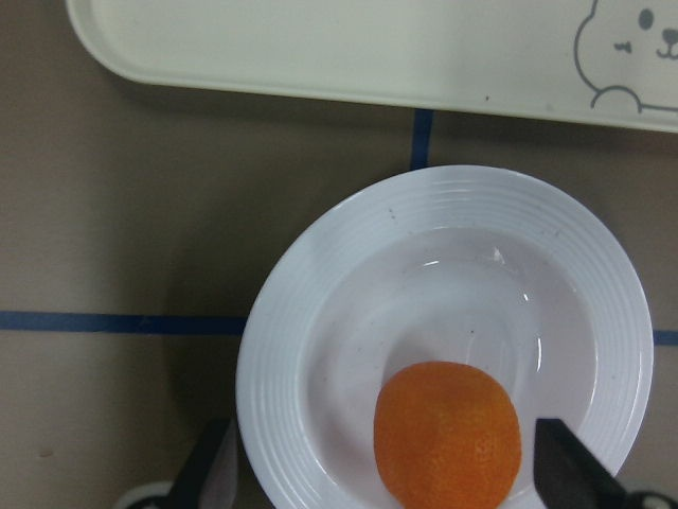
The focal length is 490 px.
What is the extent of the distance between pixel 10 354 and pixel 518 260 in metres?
0.27

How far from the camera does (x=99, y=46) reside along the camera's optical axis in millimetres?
224

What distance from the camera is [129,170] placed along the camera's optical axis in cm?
24.4

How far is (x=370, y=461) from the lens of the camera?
0.891 feet

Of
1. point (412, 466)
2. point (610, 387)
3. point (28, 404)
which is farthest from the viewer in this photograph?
point (610, 387)

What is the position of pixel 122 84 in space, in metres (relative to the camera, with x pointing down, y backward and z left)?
(-0.083, -0.238, 0.106)

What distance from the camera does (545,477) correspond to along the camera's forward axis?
0.14 metres

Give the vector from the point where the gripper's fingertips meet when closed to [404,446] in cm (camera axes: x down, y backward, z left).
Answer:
(3.1, -6.7, -1.6)

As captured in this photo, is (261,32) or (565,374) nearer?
(261,32)

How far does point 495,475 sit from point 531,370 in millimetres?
85

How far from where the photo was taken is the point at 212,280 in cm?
25.8

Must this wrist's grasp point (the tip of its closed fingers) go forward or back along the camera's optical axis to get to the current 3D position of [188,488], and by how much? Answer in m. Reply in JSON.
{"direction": "back", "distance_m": 0.048}

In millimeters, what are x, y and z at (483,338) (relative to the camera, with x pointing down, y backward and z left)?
(47, -282, -81)

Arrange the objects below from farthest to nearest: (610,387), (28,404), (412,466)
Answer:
1. (610,387)
2. (28,404)
3. (412,466)

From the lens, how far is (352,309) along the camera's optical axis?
0.25m

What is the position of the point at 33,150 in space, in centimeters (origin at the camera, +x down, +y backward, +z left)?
(-5.1, -23.6, 14.9)

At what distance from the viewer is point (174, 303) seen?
25.7 cm

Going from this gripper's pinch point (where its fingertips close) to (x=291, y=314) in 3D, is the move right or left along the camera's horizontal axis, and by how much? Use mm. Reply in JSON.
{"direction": "left", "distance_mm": 36}

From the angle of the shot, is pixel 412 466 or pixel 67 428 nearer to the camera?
pixel 412 466

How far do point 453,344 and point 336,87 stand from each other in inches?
6.06

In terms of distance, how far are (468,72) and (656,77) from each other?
4.43 inches

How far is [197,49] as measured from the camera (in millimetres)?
237

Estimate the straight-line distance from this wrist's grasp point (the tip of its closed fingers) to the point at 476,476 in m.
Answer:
0.09

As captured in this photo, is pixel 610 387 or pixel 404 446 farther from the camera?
pixel 610 387

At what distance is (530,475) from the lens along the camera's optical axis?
0.28m

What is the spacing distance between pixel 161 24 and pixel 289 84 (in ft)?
0.21

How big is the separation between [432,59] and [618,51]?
0.352 ft
